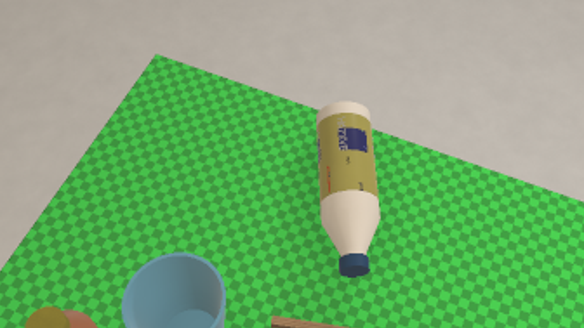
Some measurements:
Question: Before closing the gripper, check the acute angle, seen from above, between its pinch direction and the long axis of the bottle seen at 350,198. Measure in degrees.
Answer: 86

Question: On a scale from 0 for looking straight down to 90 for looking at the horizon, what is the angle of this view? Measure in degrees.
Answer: 31

